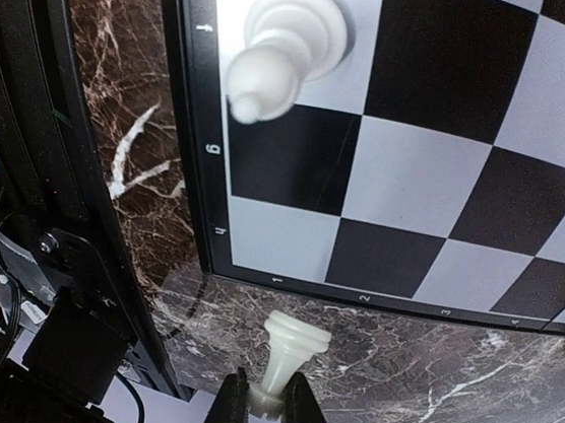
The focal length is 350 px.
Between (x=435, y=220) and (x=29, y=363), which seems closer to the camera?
(x=435, y=220)

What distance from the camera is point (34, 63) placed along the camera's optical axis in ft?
0.322

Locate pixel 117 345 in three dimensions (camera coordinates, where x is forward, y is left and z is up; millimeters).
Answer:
(200, 108, -89)

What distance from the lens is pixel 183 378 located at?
302mm

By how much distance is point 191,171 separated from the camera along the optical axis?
0.097 m

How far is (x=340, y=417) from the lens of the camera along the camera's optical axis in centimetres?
28.3

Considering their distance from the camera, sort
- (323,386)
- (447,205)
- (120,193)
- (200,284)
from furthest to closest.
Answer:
(323,386) > (200,284) > (120,193) > (447,205)

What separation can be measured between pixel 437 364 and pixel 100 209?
20.0 centimetres

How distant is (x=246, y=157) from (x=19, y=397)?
0.169m

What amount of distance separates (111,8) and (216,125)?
0.167 ft

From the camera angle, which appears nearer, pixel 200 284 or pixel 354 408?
pixel 200 284

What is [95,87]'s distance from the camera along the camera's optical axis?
0.102m

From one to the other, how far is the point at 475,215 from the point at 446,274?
1.00 inches

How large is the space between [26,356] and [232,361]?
141 mm

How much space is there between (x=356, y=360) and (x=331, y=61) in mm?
177

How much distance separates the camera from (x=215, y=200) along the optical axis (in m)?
0.102

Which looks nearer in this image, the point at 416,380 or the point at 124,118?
the point at 124,118

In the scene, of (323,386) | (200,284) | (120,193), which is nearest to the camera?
(120,193)

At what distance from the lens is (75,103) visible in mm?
108

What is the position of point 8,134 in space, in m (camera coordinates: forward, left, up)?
(0.127, 0.129, 0.037)

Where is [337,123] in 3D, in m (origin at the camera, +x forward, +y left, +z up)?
(0.076, -0.013, 0.020)

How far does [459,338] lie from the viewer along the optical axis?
6.04 inches

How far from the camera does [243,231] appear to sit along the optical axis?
0.109 meters
